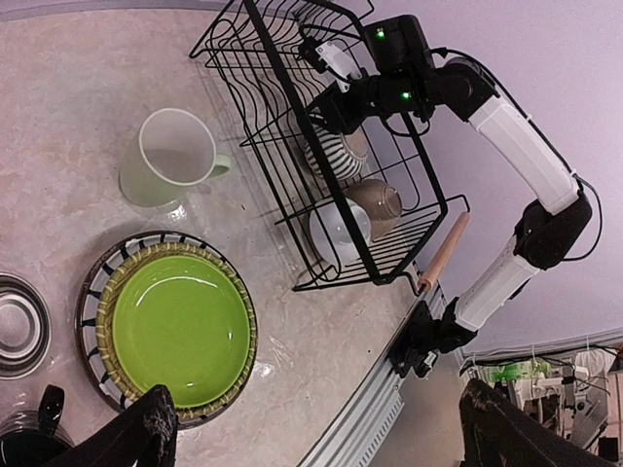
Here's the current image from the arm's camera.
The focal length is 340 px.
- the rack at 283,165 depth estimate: 54.5 centimetres.
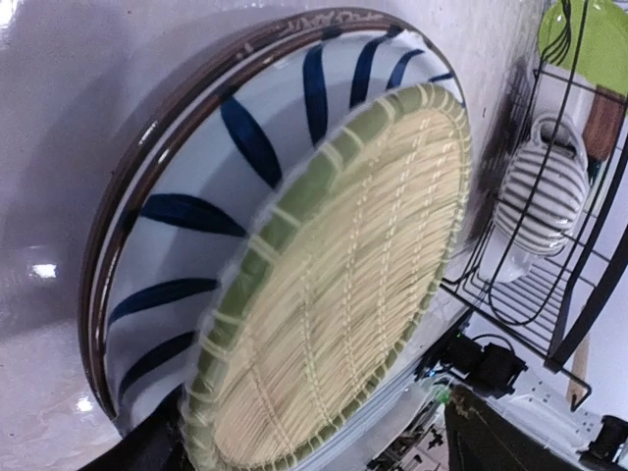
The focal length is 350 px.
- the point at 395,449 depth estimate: 320.3 centimetres.
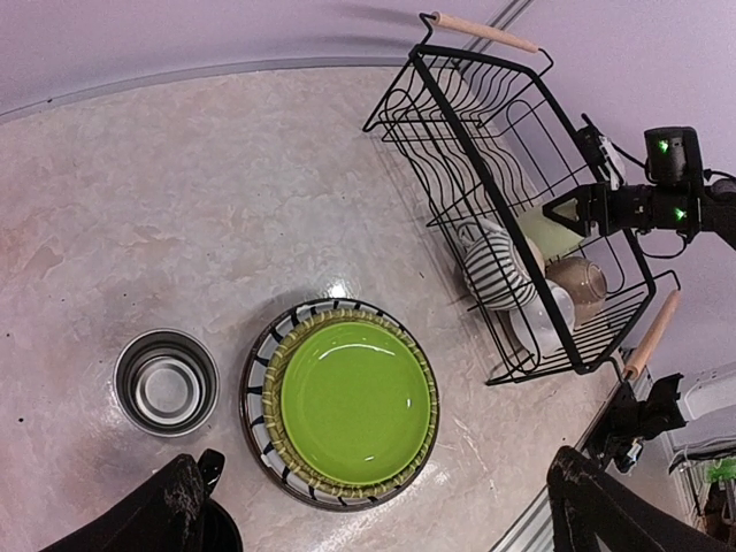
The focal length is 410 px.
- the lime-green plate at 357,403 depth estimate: 36.7 centimetres.
